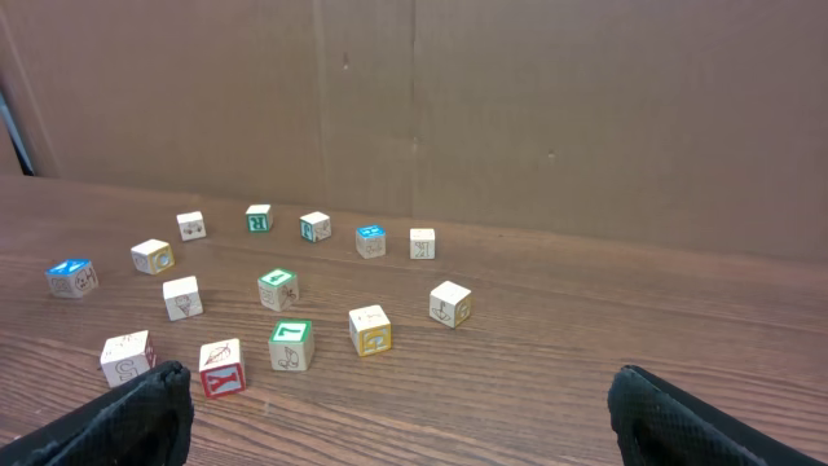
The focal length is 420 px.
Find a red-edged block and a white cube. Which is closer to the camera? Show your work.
Red-edged block: pixel (223, 381), depth ≈ 32.2 cm
White cube: pixel (183, 299), depth ≈ 41.0 cm
Depths: 32.2 < 41.0
Closer to the camera: red-edged block
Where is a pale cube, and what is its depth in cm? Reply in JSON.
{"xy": [127, 356], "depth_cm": 32.8}
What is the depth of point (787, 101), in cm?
46.4
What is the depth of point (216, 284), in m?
0.475
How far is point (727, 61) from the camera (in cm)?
46.3
